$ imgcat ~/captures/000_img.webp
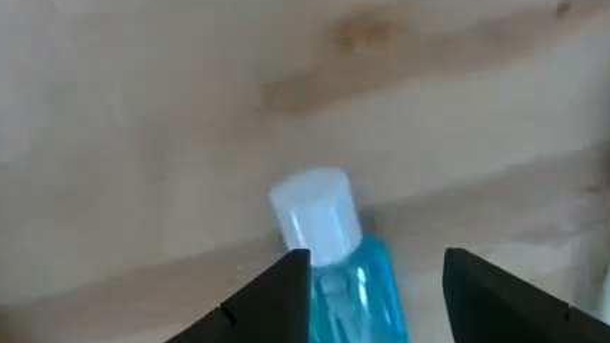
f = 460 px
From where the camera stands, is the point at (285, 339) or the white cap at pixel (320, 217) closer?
the point at (285, 339)
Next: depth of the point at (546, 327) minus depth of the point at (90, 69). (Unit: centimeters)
-6 cm
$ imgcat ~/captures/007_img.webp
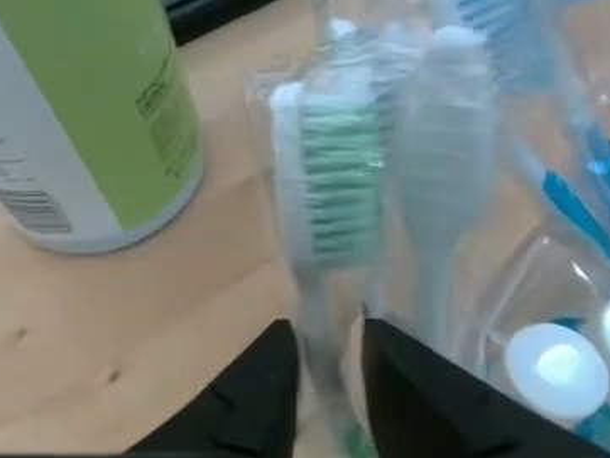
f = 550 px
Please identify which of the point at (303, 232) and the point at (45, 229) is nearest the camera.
the point at (303, 232)
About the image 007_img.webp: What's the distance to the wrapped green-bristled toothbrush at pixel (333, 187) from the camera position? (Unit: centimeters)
10 cm
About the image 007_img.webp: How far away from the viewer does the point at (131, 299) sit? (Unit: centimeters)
24 cm
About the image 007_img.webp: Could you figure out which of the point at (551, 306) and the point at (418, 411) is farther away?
the point at (551, 306)
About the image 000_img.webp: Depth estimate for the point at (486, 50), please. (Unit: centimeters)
13 cm
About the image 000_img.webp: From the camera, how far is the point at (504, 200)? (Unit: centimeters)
15 cm
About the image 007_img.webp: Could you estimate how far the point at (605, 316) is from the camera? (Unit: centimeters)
13 cm
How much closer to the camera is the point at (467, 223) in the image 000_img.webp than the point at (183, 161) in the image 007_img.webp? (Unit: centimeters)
10 cm
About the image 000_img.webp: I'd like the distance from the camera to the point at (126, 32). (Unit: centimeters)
12 cm
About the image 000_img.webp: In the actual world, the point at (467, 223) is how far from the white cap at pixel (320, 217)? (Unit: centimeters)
5 cm
